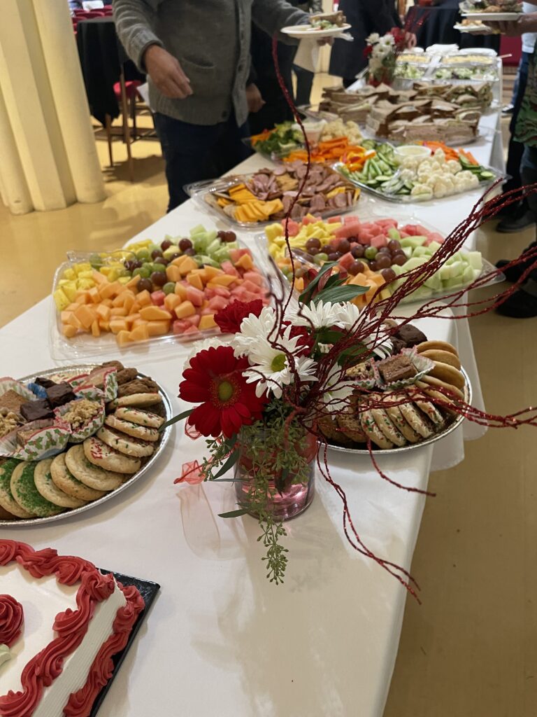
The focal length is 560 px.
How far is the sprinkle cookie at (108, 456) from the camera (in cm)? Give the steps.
Edges: (82, 443), (138, 470)
True size ≈ 10.1 cm
Size in pixels = √((138 - 82)² + (470 - 443)²) = 62 px
Depth = focal length × true size / size in pixels = 560 × 10.1 / 62 = 91.2 cm
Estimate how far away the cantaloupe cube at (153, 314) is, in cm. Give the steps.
Edges: (139, 313), (169, 313)
True size ≈ 7.3 cm
Size in pixels = 169 - 139 = 30 px
Depth = focal length × true size / size in pixels = 560 × 7.3 / 30 = 136.3 cm
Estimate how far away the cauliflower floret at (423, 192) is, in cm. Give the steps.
Edges: (411, 194), (432, 194)
True size ≈ 7.8 cm
Size in pixels = 432 - 411 = 21 px
Depth = focal length × true size / size in pixels = 560 × 7.8 / 21 = 208.0 cm
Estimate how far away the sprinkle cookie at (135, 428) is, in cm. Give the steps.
Edges: (105, 420), (159, 437)
True size ≈ 9.6 cm
Size in pixels = √((159 - 105)² + (437 - 420)²) = 57 px
Depth = focal length × true size / size in pixels = 560 × 9.6 / 57 = 94.3 cm
